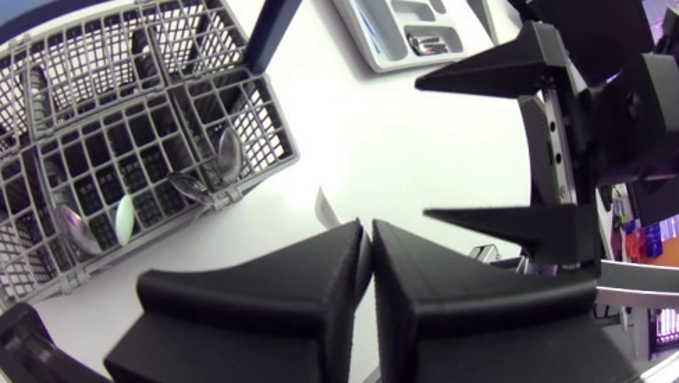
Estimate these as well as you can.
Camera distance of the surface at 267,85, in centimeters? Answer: approximately 19.6 centimeters
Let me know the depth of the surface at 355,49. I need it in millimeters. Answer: approximately 425 millimeters
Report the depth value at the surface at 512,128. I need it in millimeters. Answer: approximately 649 millimeters
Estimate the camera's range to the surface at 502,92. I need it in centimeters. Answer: approximately 18.0 centimeters
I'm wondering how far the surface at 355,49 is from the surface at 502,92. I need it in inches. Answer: approximately 11.7 inches
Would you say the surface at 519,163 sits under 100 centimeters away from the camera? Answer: yes
